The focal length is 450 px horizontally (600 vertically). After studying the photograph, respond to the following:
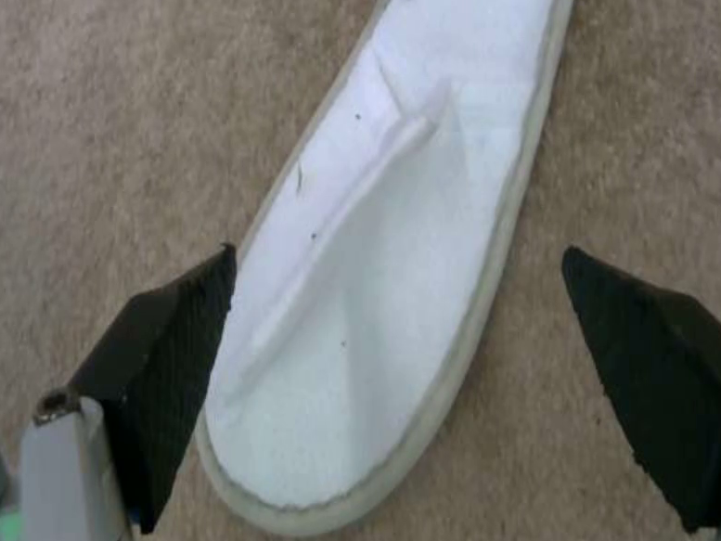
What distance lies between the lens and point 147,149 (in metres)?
0.26

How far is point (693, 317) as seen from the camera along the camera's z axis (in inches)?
3.55

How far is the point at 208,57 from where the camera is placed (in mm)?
263

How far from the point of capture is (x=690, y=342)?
0.274 feet

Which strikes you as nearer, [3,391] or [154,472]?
[154,472]

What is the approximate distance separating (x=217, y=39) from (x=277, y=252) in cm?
13.0

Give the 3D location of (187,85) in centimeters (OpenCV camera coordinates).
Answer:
(-10.1, -8.1, 26.3)

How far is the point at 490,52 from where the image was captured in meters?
0.19

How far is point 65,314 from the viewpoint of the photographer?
252 millimetres

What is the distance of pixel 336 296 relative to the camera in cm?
17.8

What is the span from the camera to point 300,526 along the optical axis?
0.563 ft

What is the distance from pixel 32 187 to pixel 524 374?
0.30 metres

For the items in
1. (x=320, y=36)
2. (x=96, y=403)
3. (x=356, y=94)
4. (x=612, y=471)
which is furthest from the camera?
(x=320, y=36)

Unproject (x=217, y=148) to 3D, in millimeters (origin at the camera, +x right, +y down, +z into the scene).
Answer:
(-79, -50, 247)

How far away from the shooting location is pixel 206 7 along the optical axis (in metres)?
0.27

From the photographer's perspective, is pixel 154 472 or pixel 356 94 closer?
pixel 154 472

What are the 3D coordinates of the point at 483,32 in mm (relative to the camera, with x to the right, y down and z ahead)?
(53, -78, 195)

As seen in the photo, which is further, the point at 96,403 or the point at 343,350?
the point at 343,350

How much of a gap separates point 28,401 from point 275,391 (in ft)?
0.54

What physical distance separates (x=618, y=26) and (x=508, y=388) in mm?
131

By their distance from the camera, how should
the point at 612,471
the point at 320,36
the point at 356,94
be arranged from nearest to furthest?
the point at 612,471
the point at 356,94
the point at 320,36

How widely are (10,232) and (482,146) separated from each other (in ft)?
0.94
